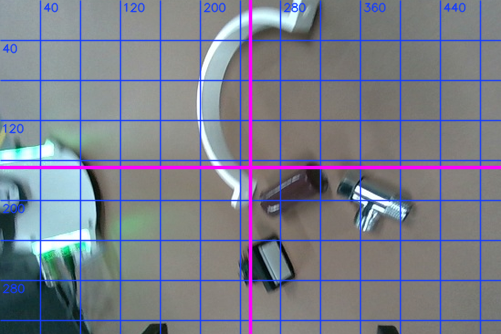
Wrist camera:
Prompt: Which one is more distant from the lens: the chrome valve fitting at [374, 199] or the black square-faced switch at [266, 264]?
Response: The black square-faced switch.

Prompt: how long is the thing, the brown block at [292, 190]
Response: 6.6 cm.

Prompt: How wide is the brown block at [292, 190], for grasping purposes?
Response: 2.4 cm.

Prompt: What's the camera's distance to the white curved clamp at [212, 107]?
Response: 36.3 cm.

